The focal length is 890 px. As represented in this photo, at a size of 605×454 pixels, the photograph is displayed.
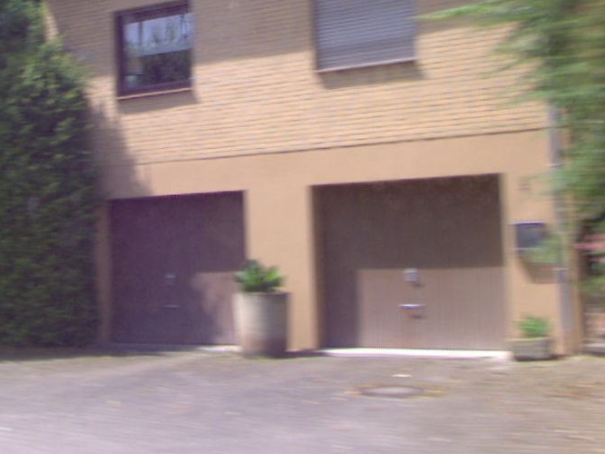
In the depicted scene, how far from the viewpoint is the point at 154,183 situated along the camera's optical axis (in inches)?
508

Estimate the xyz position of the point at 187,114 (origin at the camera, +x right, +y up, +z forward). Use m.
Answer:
(-1.67, 1.55, 12.73)

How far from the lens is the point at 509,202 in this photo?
36.8 ft

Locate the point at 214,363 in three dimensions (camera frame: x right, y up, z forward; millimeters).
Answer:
(-1089, -1600, 10854)

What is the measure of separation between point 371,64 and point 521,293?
337 centimetres

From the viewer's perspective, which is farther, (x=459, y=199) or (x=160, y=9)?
(x=160, y=9)

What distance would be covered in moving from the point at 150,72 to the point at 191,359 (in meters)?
5.60

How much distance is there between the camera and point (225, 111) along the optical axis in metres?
12.5

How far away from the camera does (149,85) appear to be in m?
15.1

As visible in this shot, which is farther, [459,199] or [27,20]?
[27,20]

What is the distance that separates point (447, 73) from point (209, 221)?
3914 millimetres

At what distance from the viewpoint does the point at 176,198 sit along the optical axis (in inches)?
518

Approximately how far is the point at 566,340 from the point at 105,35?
7.58 m

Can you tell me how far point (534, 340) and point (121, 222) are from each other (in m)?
6.20

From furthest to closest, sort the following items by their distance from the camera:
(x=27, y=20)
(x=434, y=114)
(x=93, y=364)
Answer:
(x=27, y=20) > (x=434, y=114) > (x=93, y=364)

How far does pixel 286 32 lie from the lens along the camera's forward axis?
12184mm

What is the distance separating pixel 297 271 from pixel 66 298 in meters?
3.29

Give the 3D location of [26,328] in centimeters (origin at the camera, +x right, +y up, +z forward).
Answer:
(-380, -135, 1193)

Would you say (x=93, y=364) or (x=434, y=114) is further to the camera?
(x=434, y=114)

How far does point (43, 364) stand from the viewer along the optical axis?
10289 mm

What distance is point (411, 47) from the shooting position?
11.8 metres

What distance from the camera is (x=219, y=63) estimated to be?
41.2ft

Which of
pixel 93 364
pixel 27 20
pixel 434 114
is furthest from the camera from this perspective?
pixel 27 20
